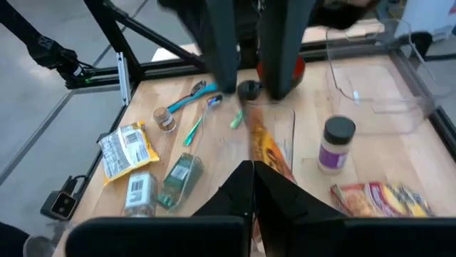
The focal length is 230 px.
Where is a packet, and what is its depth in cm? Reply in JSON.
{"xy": [129, 153], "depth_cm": 50.4}
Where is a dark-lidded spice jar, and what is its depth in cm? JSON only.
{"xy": [339, 125], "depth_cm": 35.0}
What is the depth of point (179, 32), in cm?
274.4
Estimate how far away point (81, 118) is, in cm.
209.5
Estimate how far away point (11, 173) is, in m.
1.801
